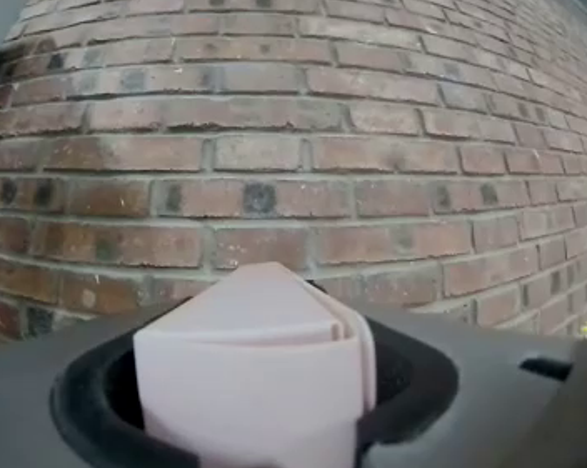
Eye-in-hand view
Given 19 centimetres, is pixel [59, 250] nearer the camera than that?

No.

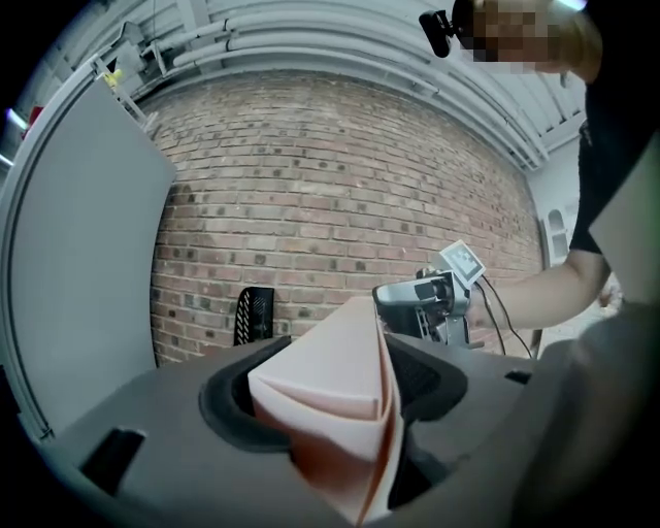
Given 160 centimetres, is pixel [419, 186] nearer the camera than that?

Yes.

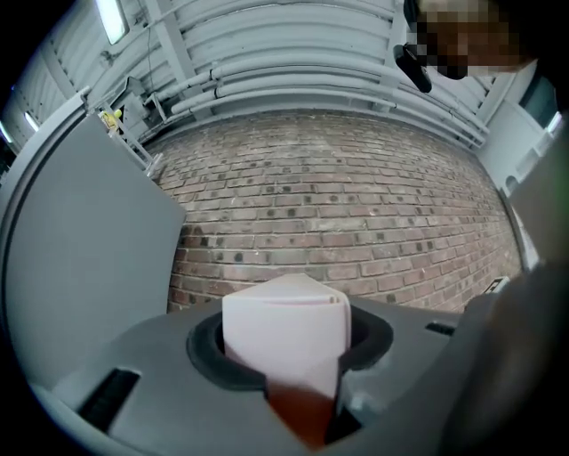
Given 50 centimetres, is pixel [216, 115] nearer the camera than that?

No.

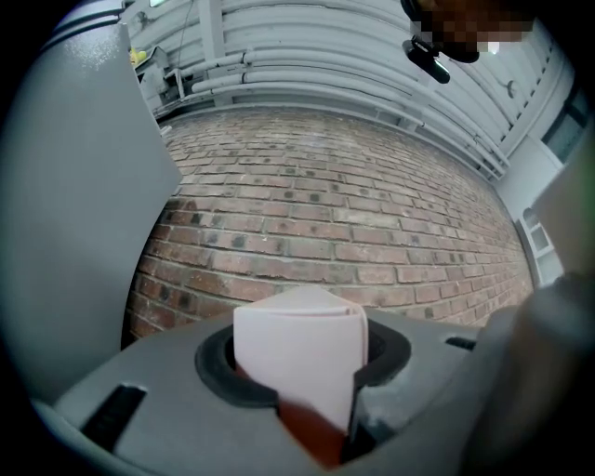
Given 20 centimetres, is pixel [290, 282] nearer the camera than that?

No.

